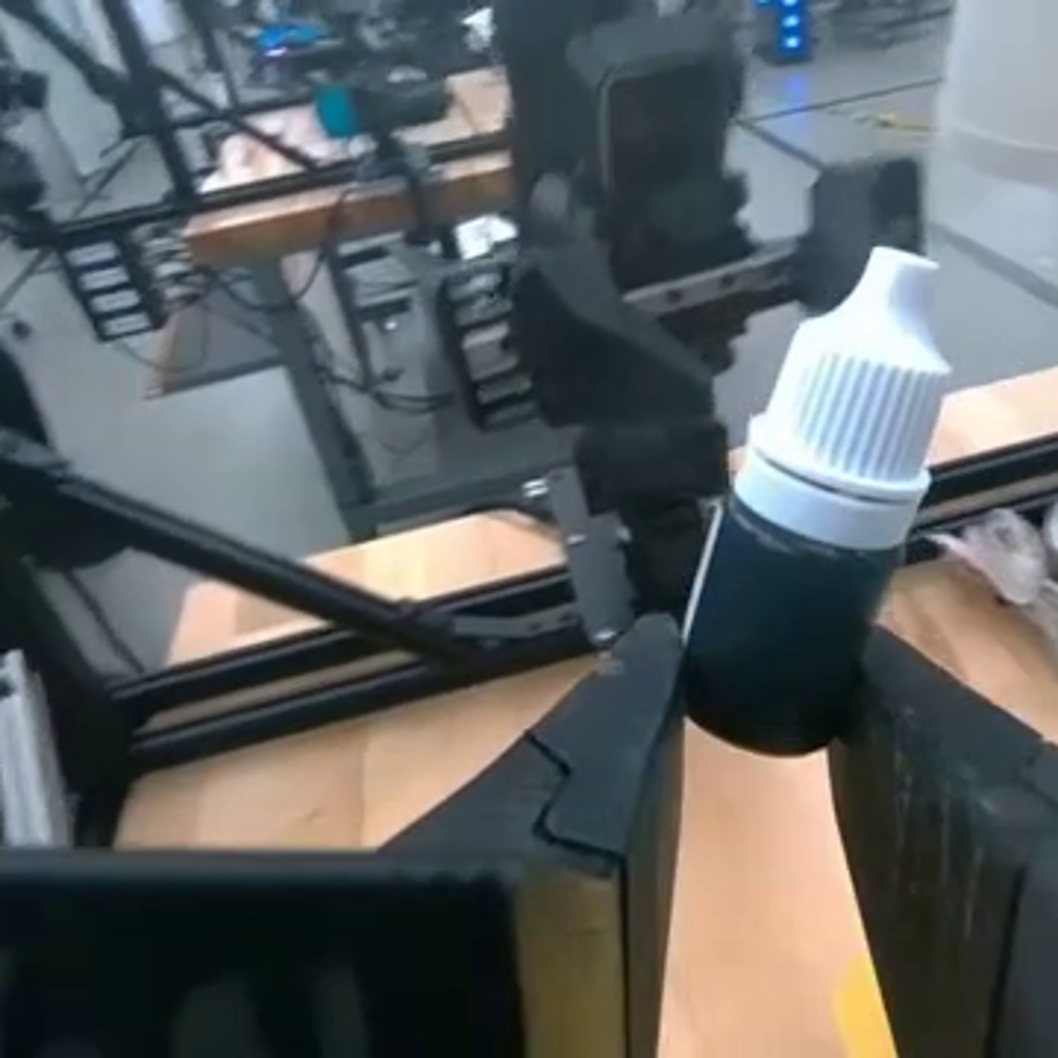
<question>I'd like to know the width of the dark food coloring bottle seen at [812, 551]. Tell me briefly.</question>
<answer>roughly 0.7 inches</answer>
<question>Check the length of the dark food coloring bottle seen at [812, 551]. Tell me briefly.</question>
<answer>It's about 2.0 inches long.</answer>
